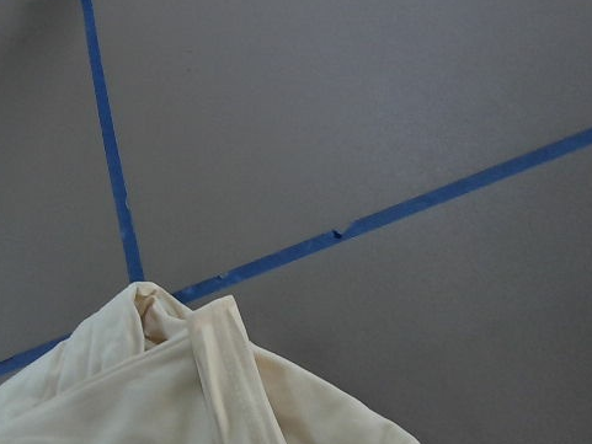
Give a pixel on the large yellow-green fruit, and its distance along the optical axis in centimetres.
I don't see the large yellow-green fruit anywhere in the frame.
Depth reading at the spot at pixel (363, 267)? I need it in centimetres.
32.5 cm
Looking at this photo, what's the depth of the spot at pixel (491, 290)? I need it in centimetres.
30.3 cm
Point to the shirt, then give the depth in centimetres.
(152, 438), 26.9 cm
